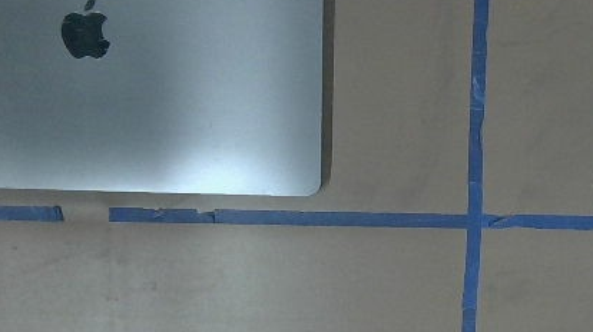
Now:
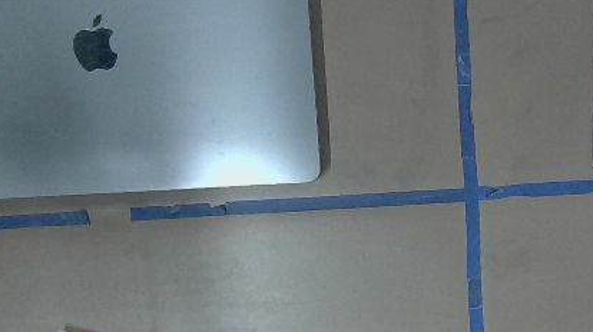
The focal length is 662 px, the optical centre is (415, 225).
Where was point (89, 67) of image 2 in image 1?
[77, 54]
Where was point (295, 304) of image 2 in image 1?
[281, 321]
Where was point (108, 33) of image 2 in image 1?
[100, 19]
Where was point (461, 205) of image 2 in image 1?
[463, 231]
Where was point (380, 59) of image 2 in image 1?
[392, 74]
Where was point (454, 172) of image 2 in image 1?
[459, 197]
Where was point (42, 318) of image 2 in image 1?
[1, 319]
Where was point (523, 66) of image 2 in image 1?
[538, 95]
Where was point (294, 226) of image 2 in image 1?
[286, 240]
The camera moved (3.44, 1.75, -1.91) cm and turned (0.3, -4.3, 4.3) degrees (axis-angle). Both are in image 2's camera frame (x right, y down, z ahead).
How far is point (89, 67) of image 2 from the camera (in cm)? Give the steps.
Match in image 1: (77, 54)
Lens distortion: small
With the camera's turn undone = (77, 54) rotated by (-0.3, 4.3, -4.3) degrees = (127, 87)
Shift in x = 127 − 89 = 38 px
Pixels from centre = 127 − 415 = -288 px
Depth = (focal length × move right − pixels from centre × move ahead) ÷ shift = (662 × 3.44 − (-288) × (-1.91)) ÷ 38 = (2277.28 − 550.08) ÷ 38 = 1727.2 ÷ 38 = 45.5 cm
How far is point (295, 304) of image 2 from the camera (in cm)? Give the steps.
Match in image 1: (281, 321)
Lens distortion: small
With the camera's turn undone = (281, 321) rotated by (-0.3, 4.3, -4.3) degrees = (339, 331)
Shift in x = 339 − 295 = 44 px
Pixels from centre = 339 − 415 = -76 px
Depth = (focal length × move right − pixels from centre × move ahead) ÷ shift = (662 × 3.44 − (-76) × (-1.91)) ÷ 44 = (2277.28 − 145.16) ÷ 44 = 2132.12 ÷ 44 = 48.5 cm
